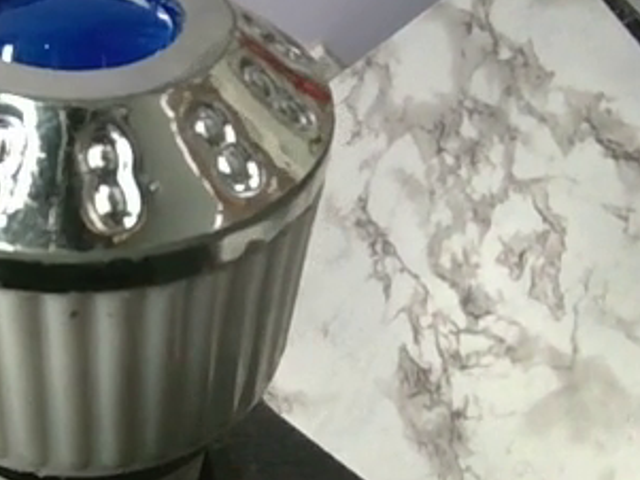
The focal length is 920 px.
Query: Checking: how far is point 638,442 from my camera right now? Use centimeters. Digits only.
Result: 47
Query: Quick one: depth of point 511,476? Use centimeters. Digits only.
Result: 50
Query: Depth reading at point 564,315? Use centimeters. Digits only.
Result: 53
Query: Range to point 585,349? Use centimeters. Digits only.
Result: 51
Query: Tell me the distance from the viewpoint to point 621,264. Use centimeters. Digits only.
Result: 53
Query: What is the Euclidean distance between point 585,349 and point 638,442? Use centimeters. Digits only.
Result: 6
